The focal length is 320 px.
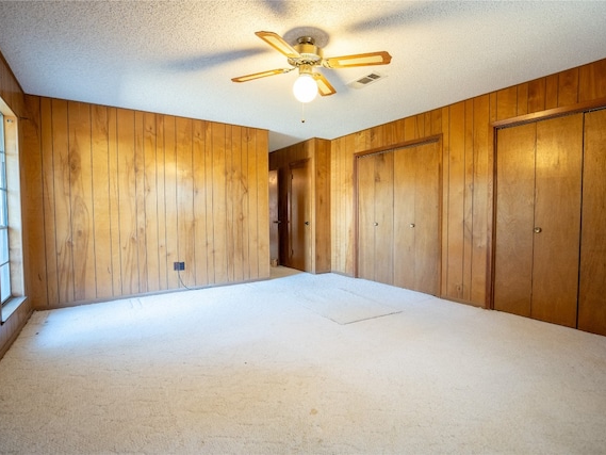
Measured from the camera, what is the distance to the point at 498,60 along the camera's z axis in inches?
106

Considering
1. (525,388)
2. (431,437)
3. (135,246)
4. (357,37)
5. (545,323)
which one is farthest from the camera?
(135,246)

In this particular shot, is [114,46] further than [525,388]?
Yes

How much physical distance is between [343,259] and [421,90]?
3.06 meters

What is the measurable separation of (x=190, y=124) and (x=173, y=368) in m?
3.30

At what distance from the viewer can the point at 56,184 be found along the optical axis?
3.62 m

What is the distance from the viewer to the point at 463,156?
147 inches

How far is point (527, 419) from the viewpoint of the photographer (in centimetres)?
164

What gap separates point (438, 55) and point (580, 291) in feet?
8.09

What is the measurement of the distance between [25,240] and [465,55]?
4.51 meters

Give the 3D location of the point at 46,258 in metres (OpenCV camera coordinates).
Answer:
(-2.89, 0.35, 3.58)

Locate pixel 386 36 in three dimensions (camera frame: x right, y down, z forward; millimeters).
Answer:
(605, -1388, 2308)

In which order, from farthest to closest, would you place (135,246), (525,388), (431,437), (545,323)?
(135,246), (545,323), (525,388), (431,437)

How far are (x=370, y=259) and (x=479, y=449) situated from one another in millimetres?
3678

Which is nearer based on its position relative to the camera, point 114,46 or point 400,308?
point 114,46

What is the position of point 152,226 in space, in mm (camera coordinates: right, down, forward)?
(-1967, -13, 4156)

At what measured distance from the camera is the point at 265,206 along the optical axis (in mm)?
4989

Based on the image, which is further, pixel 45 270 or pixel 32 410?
pixel 45 270

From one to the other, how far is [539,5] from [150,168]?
4101 mm

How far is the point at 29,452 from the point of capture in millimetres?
1405

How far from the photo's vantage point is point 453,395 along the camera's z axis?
1844mm

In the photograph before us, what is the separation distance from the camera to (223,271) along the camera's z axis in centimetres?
467

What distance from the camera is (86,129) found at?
374cm
